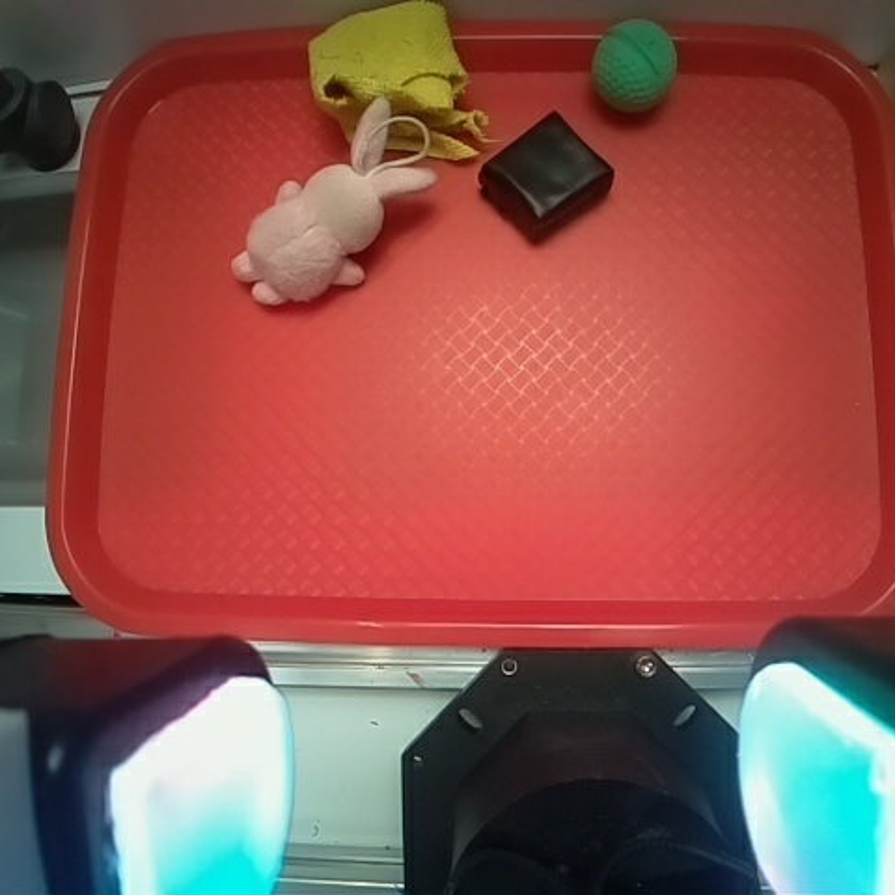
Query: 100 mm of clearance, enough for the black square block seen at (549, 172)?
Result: Yes.
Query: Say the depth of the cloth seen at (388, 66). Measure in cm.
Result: 28.0
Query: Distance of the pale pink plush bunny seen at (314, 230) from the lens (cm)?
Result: 27.0
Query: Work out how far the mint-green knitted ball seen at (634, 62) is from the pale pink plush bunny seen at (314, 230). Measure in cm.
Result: 16.9
